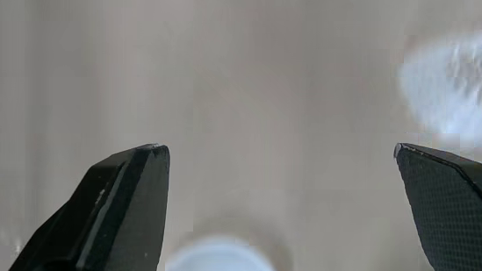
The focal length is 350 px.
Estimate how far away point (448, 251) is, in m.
0.077
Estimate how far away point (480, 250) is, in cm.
6.6
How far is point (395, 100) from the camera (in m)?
0.196
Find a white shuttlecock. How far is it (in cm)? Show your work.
Position in the image: (463, 84)
Endpoints: (463, 36), (463, 145)
Apparent span = 145 − 36 = 109 px
Real span ≈ 6.5 cm
Distance from the camera = focal length × real span ÷ apparent span = 350 × 6.5 ÷ 109 = 20.9 cm
